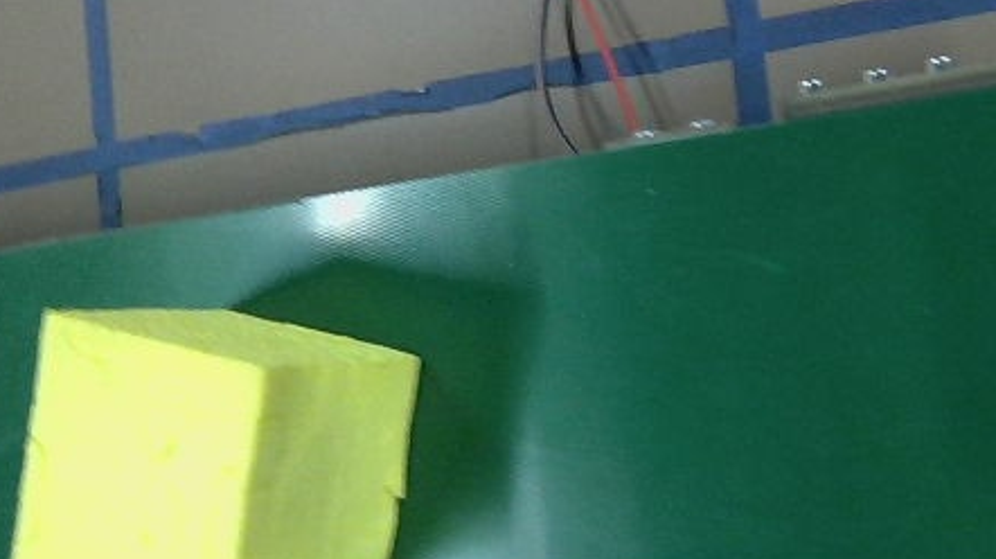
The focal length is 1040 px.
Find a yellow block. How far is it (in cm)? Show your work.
Position in the image: (212, 481)
Endpoints: (24, 461), (399, 511)
Apparent span = sqrt((399 - 24)^2 + (511 - 461)^2) = 378 px
True span ≈ 8.4 cm
Distance from the camera = focal length * true span / apparent span = 1040 * 8.4 / 378 = 23.1 cm
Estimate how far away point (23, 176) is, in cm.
39.1
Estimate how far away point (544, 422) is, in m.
0.254
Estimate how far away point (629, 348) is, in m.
0.248
